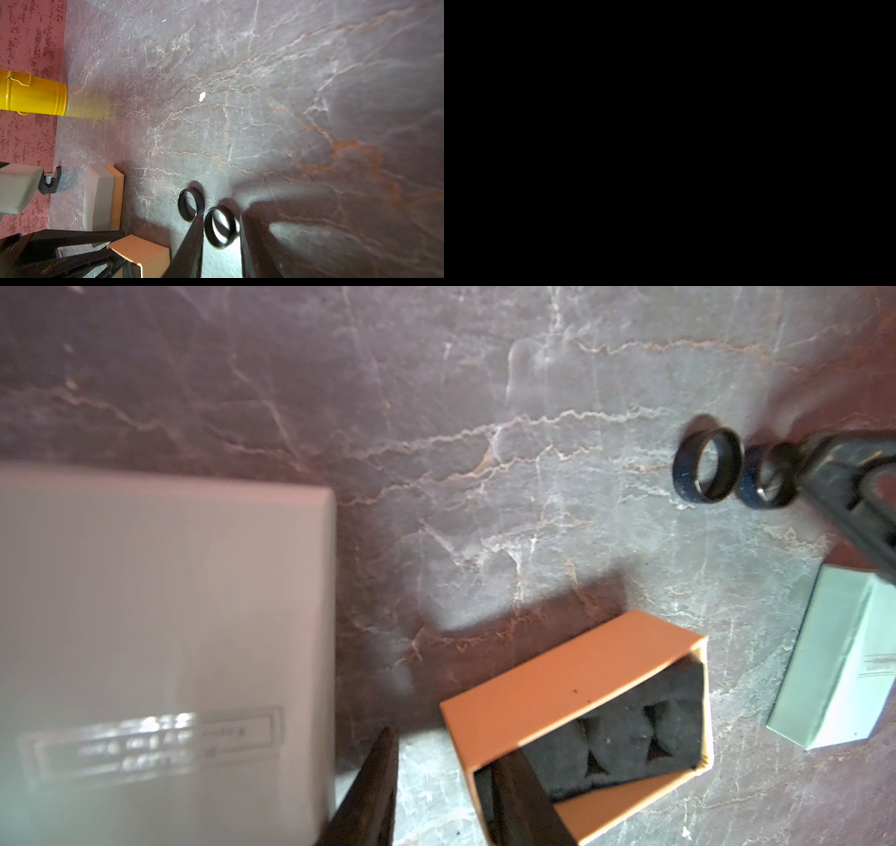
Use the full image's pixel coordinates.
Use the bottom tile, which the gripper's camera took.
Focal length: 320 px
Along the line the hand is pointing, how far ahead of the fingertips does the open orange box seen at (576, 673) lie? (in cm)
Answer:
0.7 cm
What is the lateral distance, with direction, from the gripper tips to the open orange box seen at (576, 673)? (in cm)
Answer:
right: 3.9 cm
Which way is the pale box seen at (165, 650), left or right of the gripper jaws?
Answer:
left
